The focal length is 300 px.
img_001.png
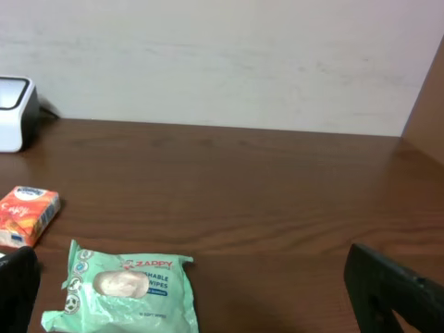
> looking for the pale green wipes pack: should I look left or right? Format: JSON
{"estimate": "left"}
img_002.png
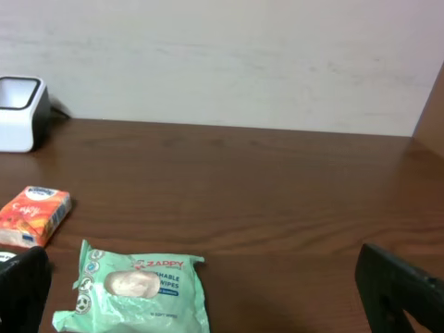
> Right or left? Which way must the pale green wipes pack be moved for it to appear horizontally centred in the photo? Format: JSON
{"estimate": "right"}
